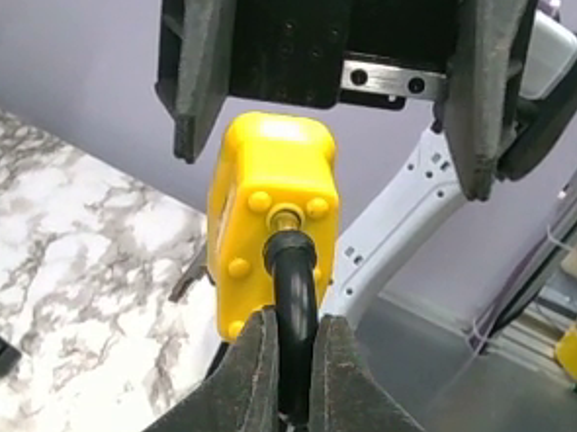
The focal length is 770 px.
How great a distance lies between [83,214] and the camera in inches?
33.77

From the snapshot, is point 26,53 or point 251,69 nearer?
point 251,69

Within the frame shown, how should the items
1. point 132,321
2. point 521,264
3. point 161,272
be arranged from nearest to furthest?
point 132,321 → point 161,272 → point 521,264

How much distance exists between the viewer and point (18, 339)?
0.698 meters

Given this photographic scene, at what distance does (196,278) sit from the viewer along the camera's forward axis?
855 mm

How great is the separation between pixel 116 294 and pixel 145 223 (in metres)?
0.124

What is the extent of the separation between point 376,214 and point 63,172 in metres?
0.429

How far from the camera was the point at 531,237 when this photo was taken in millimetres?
914

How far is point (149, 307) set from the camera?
31.25 inches

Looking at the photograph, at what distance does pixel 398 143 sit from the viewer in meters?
0.904

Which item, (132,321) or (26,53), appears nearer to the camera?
(132,321)

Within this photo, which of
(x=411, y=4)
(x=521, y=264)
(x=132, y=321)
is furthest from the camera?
(x=521, y=264)

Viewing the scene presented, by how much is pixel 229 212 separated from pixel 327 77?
3.93 inches

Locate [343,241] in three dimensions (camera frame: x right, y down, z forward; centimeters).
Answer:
(4.6, 2.1, 64.0)

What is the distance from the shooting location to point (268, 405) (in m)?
0.099

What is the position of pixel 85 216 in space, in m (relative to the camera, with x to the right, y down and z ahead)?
(-0.222, 0.000, 0.856)

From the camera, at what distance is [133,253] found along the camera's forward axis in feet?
2.774

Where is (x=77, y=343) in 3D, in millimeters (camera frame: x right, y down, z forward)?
(-195, 118, 721)

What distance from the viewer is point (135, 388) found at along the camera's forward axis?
71.1cm

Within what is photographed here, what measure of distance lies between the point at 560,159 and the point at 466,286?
207mm

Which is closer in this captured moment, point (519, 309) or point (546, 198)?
point (546, 198)

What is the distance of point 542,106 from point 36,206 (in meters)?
0.539

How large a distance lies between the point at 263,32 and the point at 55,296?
56.4 centimetres
